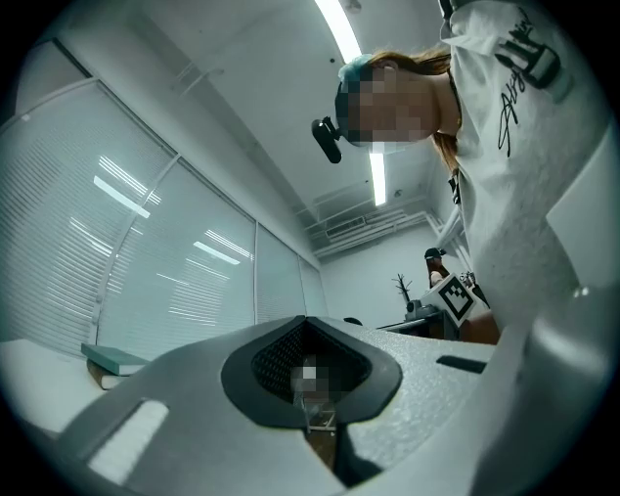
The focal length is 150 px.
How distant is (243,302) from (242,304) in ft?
0.066

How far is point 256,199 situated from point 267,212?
10.30 inches

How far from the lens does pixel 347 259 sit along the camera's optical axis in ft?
11.962

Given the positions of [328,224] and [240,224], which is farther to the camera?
[328,224]

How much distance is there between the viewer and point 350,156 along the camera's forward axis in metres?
2.254

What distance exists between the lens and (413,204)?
3171mm

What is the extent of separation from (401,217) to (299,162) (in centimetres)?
253.8

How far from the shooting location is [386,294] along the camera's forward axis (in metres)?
2.880

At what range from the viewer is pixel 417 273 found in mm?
2797

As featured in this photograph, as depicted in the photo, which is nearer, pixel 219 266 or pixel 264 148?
pixel 219 266

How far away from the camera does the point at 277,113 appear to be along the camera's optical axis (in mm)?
1535

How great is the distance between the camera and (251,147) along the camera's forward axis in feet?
6.513

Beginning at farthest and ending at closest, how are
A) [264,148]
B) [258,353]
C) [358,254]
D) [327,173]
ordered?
1. [358,254]
2. [327,173]
3. [264,148]
4. [258,353]

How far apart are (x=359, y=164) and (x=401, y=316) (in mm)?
3062

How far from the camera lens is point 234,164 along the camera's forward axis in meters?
1.672

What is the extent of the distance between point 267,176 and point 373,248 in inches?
113.74

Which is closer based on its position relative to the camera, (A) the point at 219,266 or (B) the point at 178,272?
(B) the point at 178,272

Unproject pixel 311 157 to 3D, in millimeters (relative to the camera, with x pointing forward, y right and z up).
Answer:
(2192, 30, 1505)

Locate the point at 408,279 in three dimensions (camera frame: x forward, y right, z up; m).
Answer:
(2.829, 2.122, -0.687)

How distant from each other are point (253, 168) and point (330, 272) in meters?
2.837

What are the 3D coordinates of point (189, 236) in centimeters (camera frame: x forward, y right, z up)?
(89.1, -88.2, 8.0)

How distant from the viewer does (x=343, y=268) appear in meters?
3.573

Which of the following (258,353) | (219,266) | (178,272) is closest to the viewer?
(258,353)
